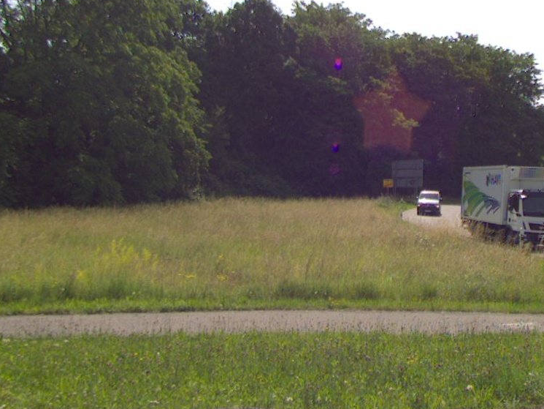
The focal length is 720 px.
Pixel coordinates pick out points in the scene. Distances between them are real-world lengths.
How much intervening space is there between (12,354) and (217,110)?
231 ft

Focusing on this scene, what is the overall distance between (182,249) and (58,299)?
32.1 ft

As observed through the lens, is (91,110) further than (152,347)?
Yes

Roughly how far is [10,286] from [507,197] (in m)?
24.2

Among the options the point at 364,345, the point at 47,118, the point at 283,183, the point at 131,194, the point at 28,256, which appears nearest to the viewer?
the point at 364,345

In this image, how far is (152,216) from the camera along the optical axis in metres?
36.3

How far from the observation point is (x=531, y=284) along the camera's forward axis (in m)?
13.8

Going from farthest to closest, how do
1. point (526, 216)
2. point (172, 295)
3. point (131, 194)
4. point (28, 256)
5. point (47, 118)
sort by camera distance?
point (131, 194) → point (47, 118) → point (526, 216) → point (28, 256) → point (172, 295)

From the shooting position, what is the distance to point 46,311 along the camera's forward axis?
12053 mm

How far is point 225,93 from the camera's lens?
3088 inches

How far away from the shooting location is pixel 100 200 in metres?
46.3

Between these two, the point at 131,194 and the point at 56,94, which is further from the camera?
the point at 131,194

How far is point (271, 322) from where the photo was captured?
33.1ft

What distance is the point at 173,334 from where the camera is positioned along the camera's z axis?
960 centimetres

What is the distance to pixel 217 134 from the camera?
7200cm

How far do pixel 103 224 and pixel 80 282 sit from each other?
60.8ft

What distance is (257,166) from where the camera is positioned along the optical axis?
80.4m

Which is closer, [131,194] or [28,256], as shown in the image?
[28,256]

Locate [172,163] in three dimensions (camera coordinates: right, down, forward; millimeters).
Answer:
(-8326, -3302, 62895)

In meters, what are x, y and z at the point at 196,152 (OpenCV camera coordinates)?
(-6.53, -4.31, 64.28)

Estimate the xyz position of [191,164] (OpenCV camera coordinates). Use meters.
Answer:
(-6.83, -3.29, 63.40)

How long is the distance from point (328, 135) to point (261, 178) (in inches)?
372

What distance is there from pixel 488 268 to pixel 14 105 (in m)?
42.3
